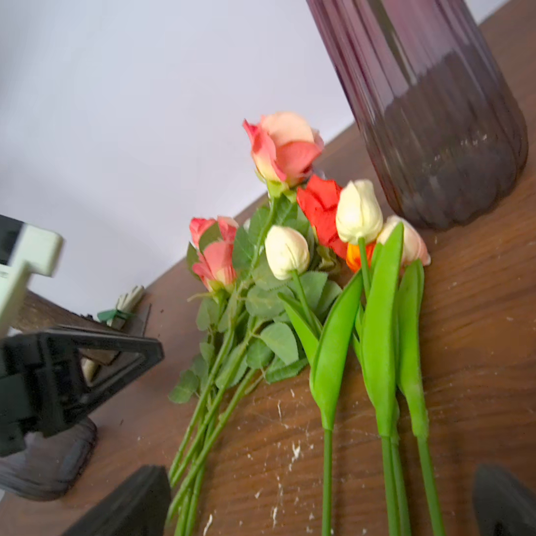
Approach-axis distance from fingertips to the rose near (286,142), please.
27.4cm more.

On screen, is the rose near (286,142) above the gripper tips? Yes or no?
Yes.

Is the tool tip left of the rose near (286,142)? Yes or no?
No

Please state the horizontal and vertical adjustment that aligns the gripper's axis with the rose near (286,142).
Move 2.4cm to the left and 7.0cm up.

